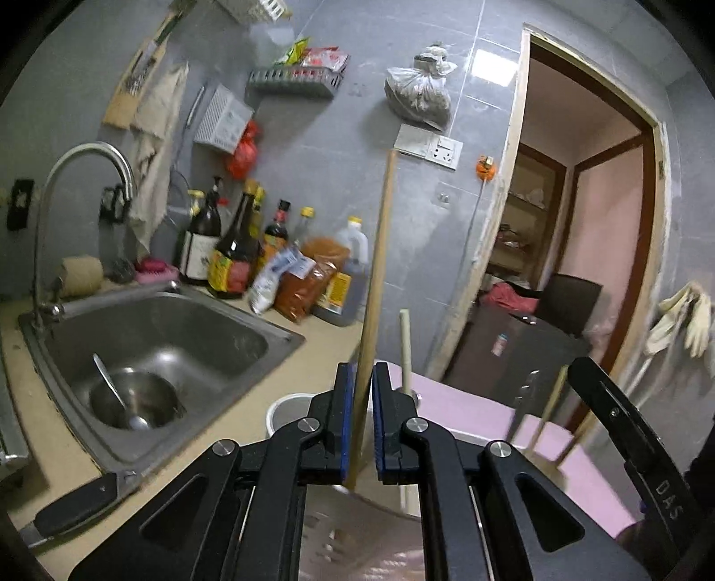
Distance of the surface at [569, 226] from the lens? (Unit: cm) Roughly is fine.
Looks like 146 centimetres.
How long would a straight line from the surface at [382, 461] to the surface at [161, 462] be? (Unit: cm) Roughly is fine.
About 21 centimetres apart.
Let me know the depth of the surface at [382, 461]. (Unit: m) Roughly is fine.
Looks like 0.07 metres.
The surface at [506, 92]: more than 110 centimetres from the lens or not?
no
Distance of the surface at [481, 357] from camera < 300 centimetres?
yes
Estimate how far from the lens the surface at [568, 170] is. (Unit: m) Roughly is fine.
I'd say 1.50 metres.
